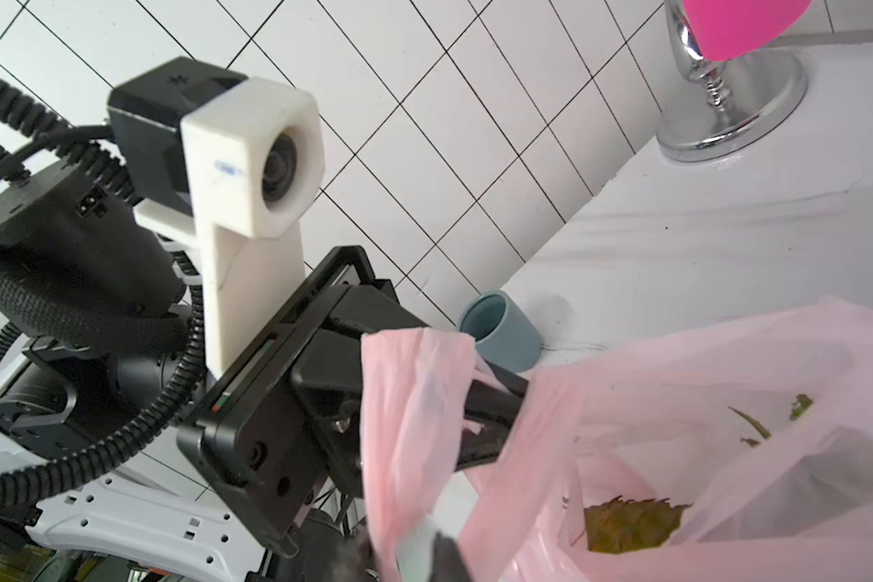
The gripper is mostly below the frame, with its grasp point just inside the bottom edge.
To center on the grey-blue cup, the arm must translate right.
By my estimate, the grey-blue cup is 51 centimeters from the camera.
